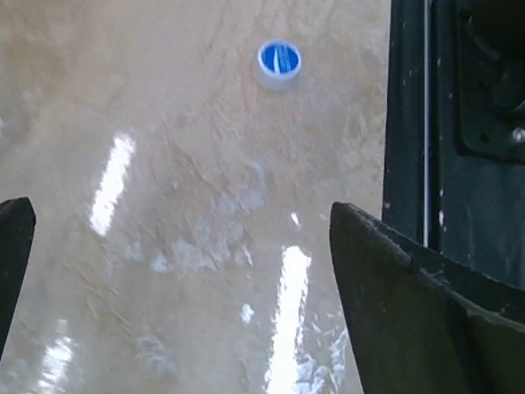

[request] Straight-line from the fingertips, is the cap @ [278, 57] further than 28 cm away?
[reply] no
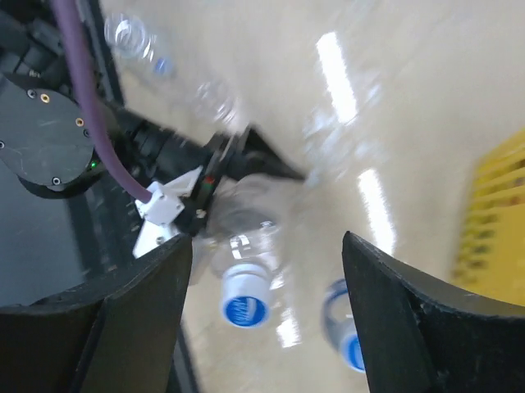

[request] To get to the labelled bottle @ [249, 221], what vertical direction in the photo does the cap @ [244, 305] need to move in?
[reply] up
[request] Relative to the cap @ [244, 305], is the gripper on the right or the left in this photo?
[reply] right
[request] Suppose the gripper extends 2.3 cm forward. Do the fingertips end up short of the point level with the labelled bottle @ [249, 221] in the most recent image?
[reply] yes
